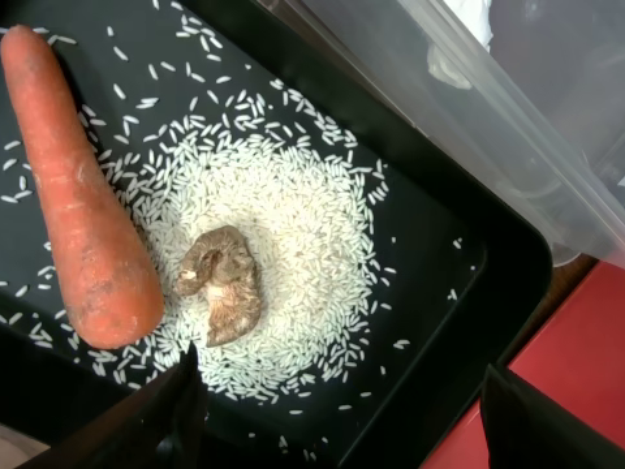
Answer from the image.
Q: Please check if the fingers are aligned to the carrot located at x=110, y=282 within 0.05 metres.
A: No.
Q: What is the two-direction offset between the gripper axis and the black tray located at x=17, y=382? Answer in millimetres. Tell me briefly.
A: It's 134 millimetres left and 58 millimetres down.
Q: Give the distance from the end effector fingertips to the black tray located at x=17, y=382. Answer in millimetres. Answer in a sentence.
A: The black tray located at x=17, y=382 sits 157 millimetres from the gripper's fingertips.
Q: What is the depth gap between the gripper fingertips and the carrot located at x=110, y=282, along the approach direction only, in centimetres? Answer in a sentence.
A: In the gripper's forward direction, the gap from the tips to the carrot located at x=110, y=282 measures 6 centimetres.
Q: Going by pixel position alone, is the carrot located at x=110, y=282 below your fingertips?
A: No.
